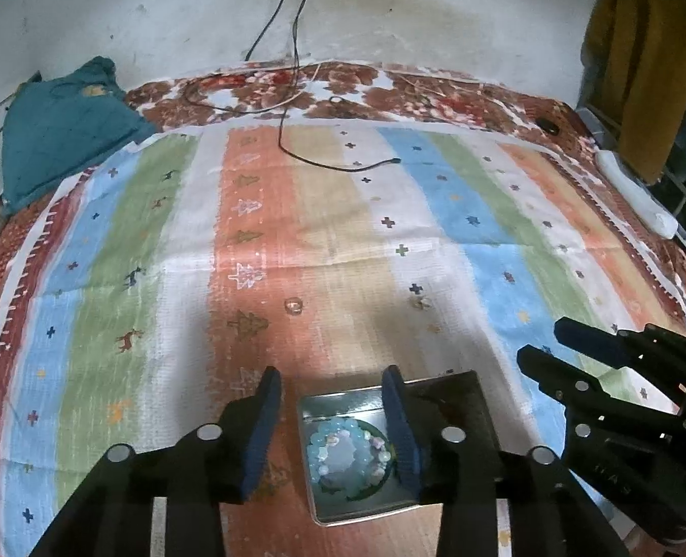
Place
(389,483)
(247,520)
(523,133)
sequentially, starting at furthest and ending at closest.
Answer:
1. (523,133)
2. (389,483)
3. (247,520)

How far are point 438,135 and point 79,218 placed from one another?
2.473 ft

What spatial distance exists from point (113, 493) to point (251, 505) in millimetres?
188

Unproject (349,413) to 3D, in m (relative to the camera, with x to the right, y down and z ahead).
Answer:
(0.006, 0.113, 0.245)

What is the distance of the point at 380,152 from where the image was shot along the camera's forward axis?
1.805 ft

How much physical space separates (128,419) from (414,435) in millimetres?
267

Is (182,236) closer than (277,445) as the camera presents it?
No

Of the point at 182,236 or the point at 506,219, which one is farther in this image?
the point at 506,219

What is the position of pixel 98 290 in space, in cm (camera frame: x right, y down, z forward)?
(-29.8, 0.9, 29.6)

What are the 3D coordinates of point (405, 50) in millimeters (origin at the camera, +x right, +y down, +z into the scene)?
(205, -733, 793)

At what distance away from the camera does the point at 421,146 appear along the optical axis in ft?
1.952

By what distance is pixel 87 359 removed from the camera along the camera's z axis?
0.241 m

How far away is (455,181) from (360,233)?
0.810 ft

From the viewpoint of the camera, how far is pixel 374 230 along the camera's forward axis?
40.2cm

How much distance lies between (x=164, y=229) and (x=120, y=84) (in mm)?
798

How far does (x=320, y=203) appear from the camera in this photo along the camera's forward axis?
17.02 inches

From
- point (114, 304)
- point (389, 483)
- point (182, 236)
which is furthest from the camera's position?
point (182, 236)

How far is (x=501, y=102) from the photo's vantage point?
32.69 inches

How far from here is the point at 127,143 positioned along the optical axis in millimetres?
514

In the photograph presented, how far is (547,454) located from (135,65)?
116.0cm

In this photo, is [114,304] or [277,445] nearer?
[277,445]

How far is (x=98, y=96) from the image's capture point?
0.512 meters

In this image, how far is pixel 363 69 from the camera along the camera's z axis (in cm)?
77.9
